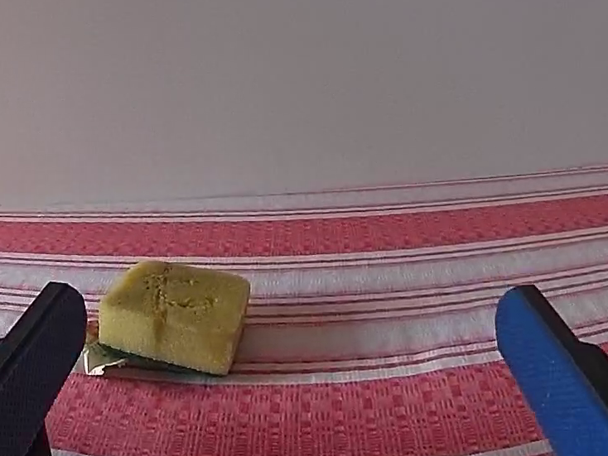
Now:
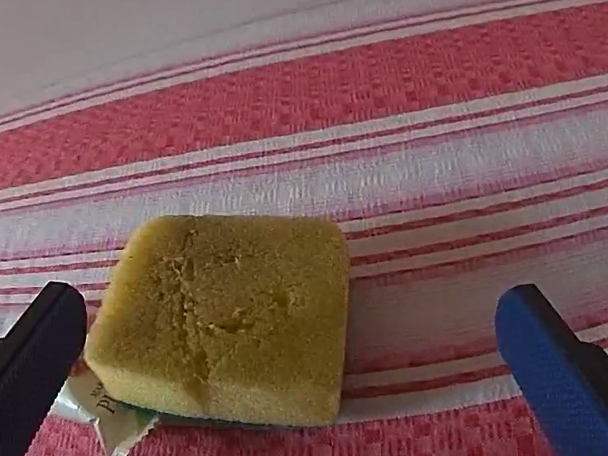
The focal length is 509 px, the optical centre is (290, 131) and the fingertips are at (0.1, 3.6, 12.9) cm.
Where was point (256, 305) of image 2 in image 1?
[196, 299]
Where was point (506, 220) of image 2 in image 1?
[346, 307]
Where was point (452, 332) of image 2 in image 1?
[303, 351]
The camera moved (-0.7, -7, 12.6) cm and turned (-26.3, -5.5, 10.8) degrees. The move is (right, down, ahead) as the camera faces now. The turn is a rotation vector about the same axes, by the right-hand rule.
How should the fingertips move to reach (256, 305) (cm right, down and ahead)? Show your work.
Same point in image 1: (196, 299)
Lens distortion: small
With the camera's turn undone = (196, 299) rotated by (26.3, 5.5, -10.8) degrees = (259, 69)
Parallax in y = 69 - 305 = -236 px
Pixels from centre = 69 - 131 = -62 px
Depth = (focal length × move down - pixels from centre × move ahead) / parallax = (509 × (-7) - (-62) × 12.6) / (-236) = (-3563 - (-781.2)) / (-236) = -2781.8 / (-236) = 11.8 cm
Right of the camera ≈ -0.8 cm
Down from the camera ≈ 4.2 cm
From the fingertips = (right, down, depth) - fingertips = (-0.8, 4.2, 11.8) - (0.1, 3.6, 12.9) = (-0.9, 0.6, -1.1) cm
Between the fingers? yes
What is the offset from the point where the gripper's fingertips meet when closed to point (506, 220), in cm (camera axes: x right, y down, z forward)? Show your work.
Same point in image 1: (346, 307)
Lens distortion: large, but it has little effect on this depth
With the camera's turn undone = (346, 307) rotated by (26.3, 5.5, -10.8) degrees = (403, 51)
Parallax in y = 51 - 220 = -169 px
Pixels from centre = 51 - 131 = -80 px
Depth = (focal length × move down - pixels from centre × move ahead) / parallax = (509 × (-7) - (-80) × 12.6) / (-169) = (-3563 - (-1008)) / (-169) = -2555 / (-169) = 15.1 cm
Right of the camera ≈ 6.9 cm
Down from the camera ≈ 2.9 cm
From the fingertips = (right, down, depth) - fingertips = (6.9, 2.9, 15.1) - (0.1, 3.6, 12.9) = (6.8, -0.7, 2.2) cm
Between the fingers? no
